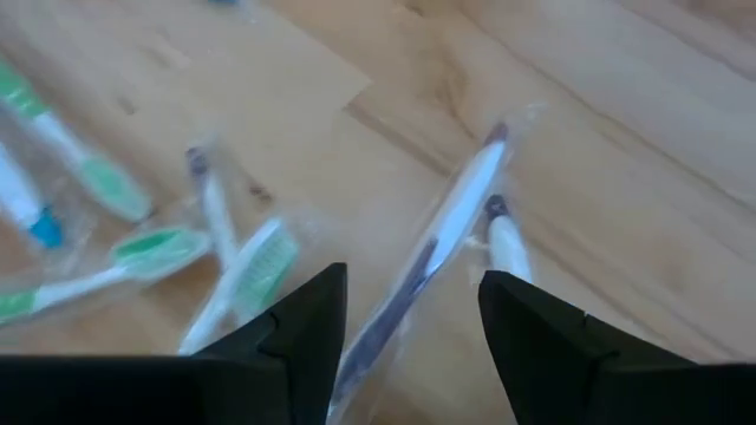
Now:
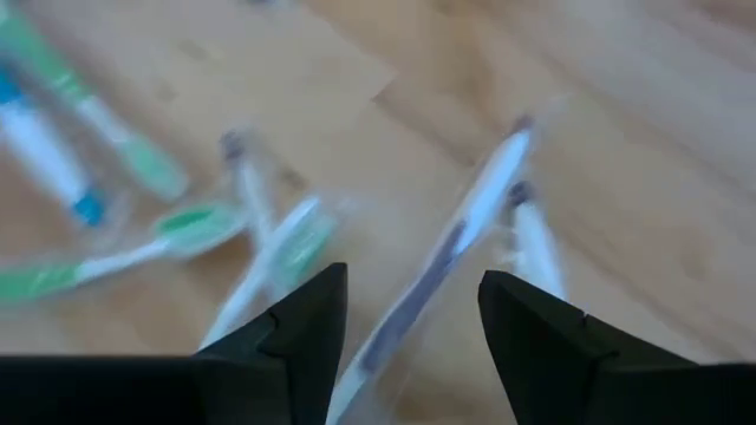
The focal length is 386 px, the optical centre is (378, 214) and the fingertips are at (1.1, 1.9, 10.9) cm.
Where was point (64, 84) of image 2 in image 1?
[16, 99]
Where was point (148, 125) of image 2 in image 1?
[107, 141]
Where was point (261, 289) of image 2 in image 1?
[226, 314]
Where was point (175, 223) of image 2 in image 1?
[135, 248]
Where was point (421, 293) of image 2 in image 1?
[392, 314]
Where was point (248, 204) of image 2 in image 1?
[214, 223]
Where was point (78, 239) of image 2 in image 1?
[34, 263]
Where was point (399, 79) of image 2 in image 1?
[373, 87]
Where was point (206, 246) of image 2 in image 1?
[168, 270]
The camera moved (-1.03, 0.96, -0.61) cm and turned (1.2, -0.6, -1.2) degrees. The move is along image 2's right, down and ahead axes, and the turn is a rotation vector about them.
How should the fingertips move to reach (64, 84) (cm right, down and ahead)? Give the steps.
Same point in image 1: (16, 99)
Lens distortion: small
With the camera's turn undone = (16, 99) rotated by (-1.2, 0.6, 1.2) degrees = (28, 101)
Shift in x = 28 - 64 = -36 px
Pixels from centre = 28 - 378 = -350 px
Depth = (focal length · move right - pixels from centre · move ahead) / shift = (386 · (-1.03) - (-350) · (-0.61)) / (-36) = (-397.58 - 213.5) / (-36) = -611.08 / (-36) = 17.0 cm
Right of the camera ≈ -14.0 cm
Down from the camera ≈ -5.8 cm
From the fingertips = (right, down, depth) - fingertips = (-14.0, -5.8, 17.0) - (1.1, 1.9, 10.9) = (-15.1, -7.7, 6.1) cm
Would the fingertips close on that exact spot? no
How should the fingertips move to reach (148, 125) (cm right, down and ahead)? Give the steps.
Same point in image 1: (107, 141)
Lens distortion: small
With the camera's turn undone = (107, 141) rotated by (-1.2, 0.6, 1.2) degrees = (116, 144)
Shift in x = 116 - 148 = -32 px
Pixels from centre = 116 - 378 = -262 px
Depth = (focal length · move right - pixels from centre · move ahead) / shift = (386 · (-1.03) - (-262) · (-0.61)) / (-32) = (-397.58 - 159.82) / (-32) = -557.4 / (-32) = 17.4 cm
Right of the camera = (x - centre x) · depth / focal length = (148 - 378) · 17.4 / 386 = -10.4 cm
Down from the camera = (y - centre y) · depth / focal length = (125 - 214) · 17.4 / 386 = -4.0 cm
From the fingertips = (right, down, depth) - fingertips = (-10.4, -4.0, 17.4) - (1.1, 1.9, 10.9) = (-11.5, -5.9, 6.5) cm
Would the fingertips close on that exact spot? no
